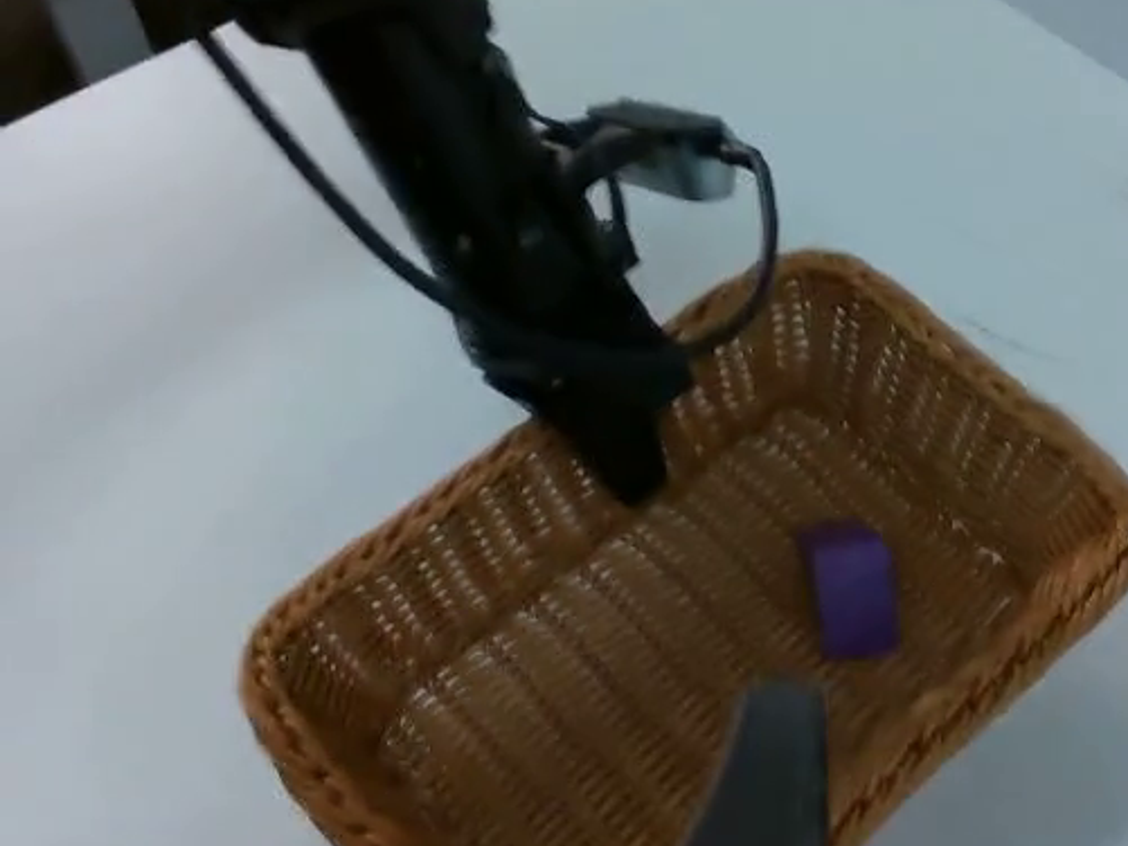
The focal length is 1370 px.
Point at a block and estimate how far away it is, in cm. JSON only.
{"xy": [854, 588], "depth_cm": 54.4}
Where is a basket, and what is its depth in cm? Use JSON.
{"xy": [1104, 502], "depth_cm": 52.6}
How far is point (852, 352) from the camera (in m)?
0.601
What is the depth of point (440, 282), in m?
0.467
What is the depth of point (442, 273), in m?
0.460
